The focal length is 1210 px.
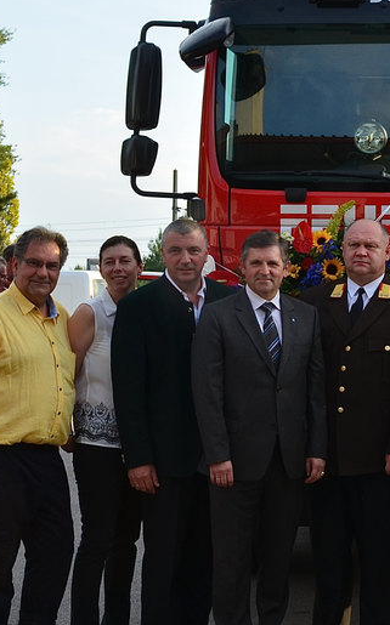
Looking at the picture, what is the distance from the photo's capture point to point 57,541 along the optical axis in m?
5.06

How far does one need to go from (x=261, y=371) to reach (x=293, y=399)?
7.0 inches

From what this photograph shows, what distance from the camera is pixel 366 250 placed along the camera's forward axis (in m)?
5.15

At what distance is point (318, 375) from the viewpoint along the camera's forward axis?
5036 mm

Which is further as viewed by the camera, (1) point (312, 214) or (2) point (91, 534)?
(1) point (312, 214)

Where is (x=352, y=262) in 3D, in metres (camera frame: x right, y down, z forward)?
(0.68, -0.21, 5.18)

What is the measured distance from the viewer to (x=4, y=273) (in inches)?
365

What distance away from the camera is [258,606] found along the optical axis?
515 cm

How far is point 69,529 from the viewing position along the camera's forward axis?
511cm

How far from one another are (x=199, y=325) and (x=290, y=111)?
2666mm

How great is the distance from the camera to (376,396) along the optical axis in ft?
16.6

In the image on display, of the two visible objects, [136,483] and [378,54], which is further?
[378,54]

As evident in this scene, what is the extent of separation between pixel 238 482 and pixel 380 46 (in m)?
3.43

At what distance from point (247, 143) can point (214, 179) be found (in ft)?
0.95

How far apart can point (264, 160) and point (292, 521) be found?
9.26 feet

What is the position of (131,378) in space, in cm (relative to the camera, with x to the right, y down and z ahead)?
(-26, 27, 498)

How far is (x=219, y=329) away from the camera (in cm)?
494

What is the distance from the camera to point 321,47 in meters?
7.33

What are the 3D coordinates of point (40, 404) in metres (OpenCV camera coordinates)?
(-0.63, 0.38, 4.96)

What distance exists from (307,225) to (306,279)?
986 millimetres
